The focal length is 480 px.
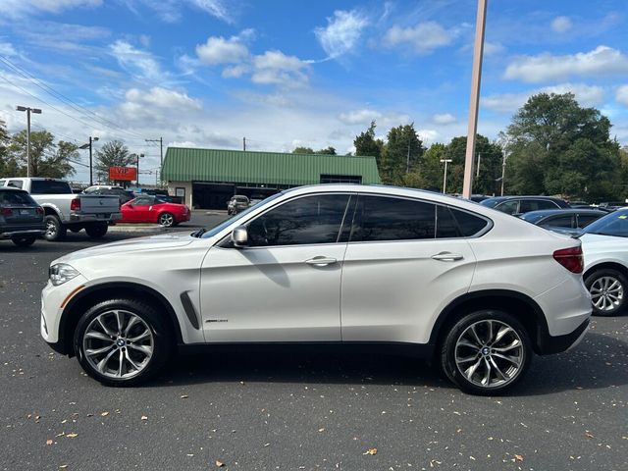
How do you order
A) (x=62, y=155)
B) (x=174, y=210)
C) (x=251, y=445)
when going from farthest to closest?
1. (x=62, y=155)
2. (x=174, y=210)
3. (x=251, y=445)

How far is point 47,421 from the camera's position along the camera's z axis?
3.41 meters

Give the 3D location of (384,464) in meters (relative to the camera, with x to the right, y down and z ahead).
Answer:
(0.44, 1.43, 2.96)

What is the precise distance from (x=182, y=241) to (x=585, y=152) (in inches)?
3092

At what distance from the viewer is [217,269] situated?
3887 millimetres

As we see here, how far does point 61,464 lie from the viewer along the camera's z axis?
9.44ft

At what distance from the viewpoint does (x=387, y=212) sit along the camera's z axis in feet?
13.3

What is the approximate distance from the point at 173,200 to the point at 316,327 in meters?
34.3

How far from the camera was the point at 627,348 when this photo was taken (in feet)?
17.4

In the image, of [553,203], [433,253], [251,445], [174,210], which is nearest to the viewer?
[251,445]

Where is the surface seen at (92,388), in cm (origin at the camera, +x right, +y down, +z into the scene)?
(-186, 128, 399)

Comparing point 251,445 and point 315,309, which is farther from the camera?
point 315,309

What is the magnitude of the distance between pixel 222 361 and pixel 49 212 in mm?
11911

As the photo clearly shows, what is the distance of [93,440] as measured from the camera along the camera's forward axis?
318cm

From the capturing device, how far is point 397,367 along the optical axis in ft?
15.2

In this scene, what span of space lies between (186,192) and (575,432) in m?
44.7

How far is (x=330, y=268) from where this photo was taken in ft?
12.7

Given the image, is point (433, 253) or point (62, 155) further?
point (62, 155)

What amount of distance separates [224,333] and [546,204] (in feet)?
50.3

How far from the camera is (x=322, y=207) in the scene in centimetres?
406

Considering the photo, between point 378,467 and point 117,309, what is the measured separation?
2393 mm

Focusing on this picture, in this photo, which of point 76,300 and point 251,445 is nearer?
point 251,445

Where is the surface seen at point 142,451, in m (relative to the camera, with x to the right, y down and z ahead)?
(-1.10, 1.39, 3.05)
